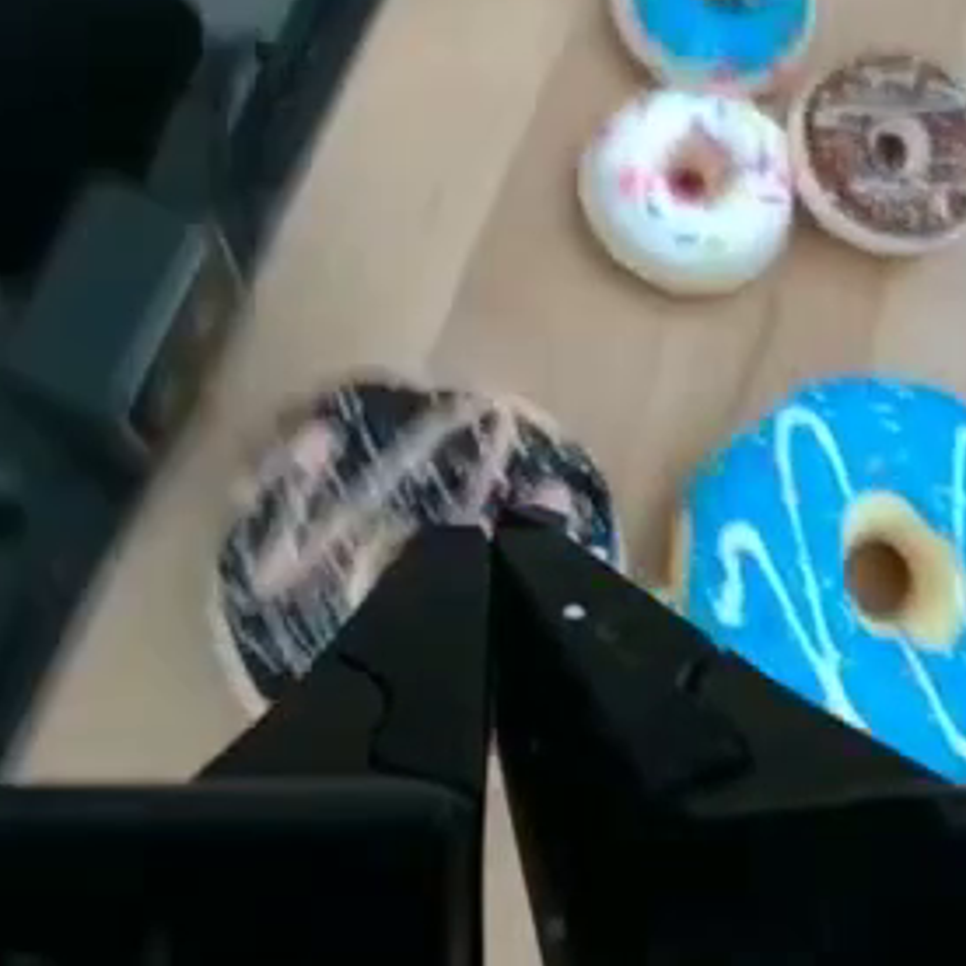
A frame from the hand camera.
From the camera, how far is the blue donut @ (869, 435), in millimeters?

It's 222 millimeters away.

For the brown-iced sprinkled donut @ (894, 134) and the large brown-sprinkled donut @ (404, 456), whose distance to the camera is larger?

That's the brown-iced sprinkled donut.

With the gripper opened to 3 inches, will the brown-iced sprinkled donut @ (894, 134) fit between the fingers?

Yes.

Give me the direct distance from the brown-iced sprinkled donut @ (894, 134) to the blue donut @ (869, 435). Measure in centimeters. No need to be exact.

Somewhere around 7 centimeters.

